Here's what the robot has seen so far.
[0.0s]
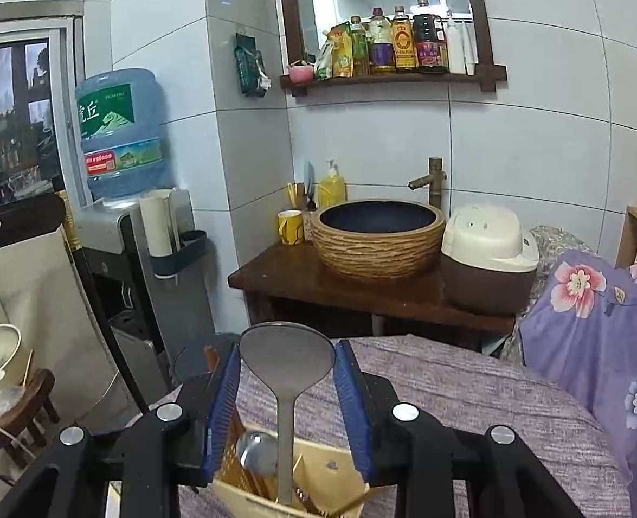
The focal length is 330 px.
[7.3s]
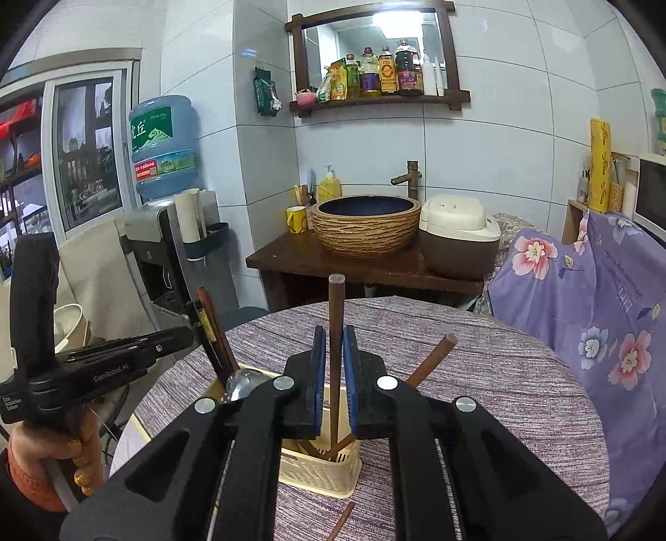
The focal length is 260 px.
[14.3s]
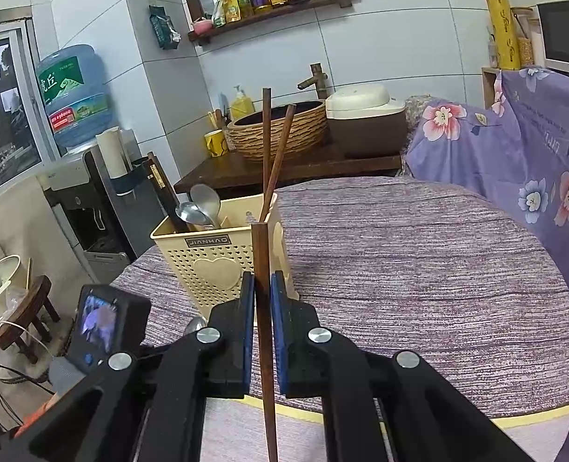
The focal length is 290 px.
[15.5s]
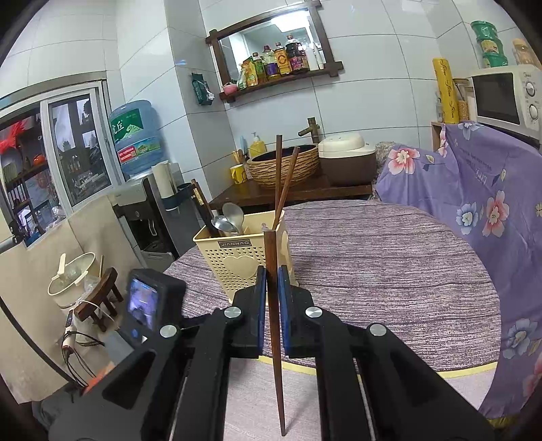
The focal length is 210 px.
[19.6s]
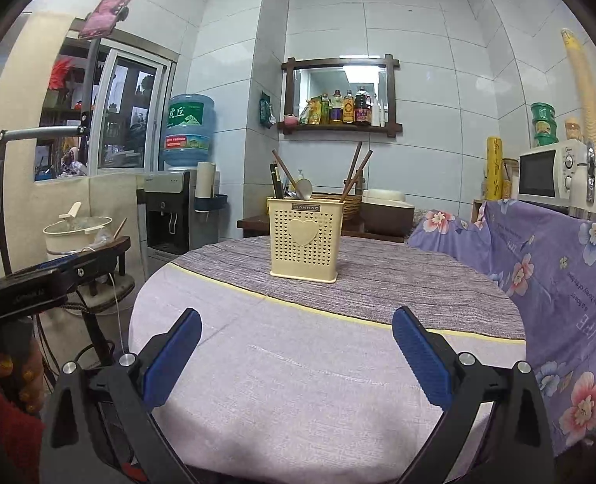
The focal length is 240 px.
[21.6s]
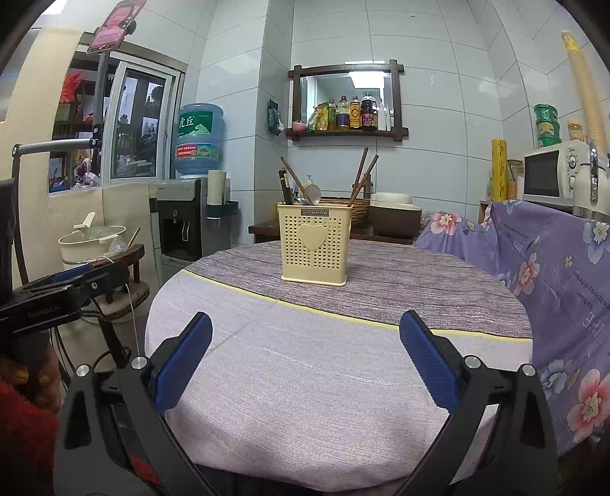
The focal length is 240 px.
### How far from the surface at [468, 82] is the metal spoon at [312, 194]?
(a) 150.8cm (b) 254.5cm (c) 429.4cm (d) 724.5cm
(a) 150.8cm

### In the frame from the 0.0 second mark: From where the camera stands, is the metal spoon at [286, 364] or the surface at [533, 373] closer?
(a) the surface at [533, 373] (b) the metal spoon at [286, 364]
(b) the metal spoon at [286, 364]

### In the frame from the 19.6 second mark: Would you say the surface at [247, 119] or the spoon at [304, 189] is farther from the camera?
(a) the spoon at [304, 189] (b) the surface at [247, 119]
(b) the surface at [247, 119]

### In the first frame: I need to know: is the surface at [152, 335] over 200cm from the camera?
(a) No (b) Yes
(a) No

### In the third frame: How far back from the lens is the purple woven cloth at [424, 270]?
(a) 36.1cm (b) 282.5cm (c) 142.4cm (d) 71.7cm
(a) 36.1cm

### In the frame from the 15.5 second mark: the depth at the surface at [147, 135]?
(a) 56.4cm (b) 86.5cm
(b) 86.5cm

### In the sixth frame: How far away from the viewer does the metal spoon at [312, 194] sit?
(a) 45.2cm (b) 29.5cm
(a) 45.2cm

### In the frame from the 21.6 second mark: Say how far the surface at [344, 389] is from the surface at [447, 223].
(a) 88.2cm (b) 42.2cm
(a) 88.2cm

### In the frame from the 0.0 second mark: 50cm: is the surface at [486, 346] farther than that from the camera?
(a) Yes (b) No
(a) Yes

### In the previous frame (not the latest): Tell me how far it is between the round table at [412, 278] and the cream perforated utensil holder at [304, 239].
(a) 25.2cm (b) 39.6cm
(a) 25.2cm

